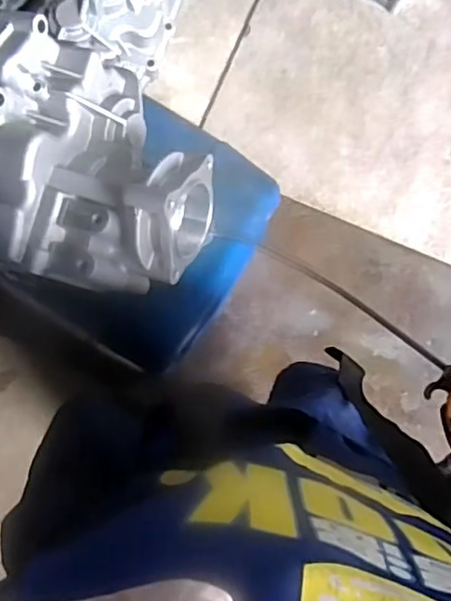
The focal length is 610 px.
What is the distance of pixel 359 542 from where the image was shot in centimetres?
22.0

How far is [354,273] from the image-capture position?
91.5cm

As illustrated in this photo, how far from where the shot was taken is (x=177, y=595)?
142 mm

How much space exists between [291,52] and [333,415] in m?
0.707

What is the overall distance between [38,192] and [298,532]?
392 millimetres

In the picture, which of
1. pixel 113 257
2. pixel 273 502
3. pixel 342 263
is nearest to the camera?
pixel 273 502

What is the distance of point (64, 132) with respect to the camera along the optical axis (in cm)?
53.3

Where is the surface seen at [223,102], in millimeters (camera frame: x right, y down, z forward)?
(-6, -301, 942)

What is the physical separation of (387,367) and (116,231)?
535 millimetres

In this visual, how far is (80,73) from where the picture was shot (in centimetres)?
55.1

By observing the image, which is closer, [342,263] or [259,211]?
[259,211]

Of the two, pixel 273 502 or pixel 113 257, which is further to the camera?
pixel 113 257

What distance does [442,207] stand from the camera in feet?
3.130

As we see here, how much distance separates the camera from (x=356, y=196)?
3.096ft

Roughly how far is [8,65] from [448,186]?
682 millimetres

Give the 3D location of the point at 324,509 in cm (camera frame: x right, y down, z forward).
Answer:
(3.6, 7.9, 23.7)

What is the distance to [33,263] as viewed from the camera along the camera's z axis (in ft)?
1.696

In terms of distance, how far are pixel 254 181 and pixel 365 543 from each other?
530mm

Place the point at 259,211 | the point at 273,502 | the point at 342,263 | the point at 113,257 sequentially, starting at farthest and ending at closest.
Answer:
1. the point at 342,263
2. the point at 259,211
3. the point at 113,257
4. the point at 273,502

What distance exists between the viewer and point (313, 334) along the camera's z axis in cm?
92.6

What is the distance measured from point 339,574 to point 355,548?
2.0 cm

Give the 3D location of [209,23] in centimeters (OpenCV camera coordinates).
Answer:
(-2.7, -42.8, 95.5)
